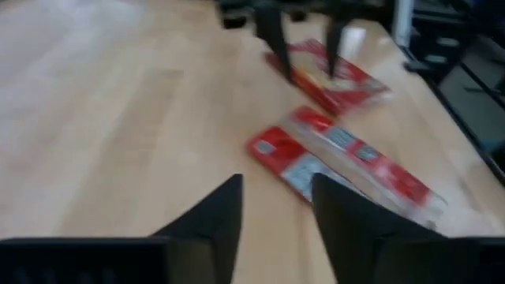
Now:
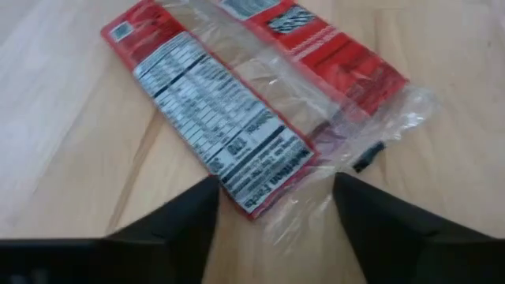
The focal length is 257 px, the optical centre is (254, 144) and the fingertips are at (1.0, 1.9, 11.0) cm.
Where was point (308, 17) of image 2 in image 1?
[374, 151]
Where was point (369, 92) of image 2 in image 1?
[417, 195]
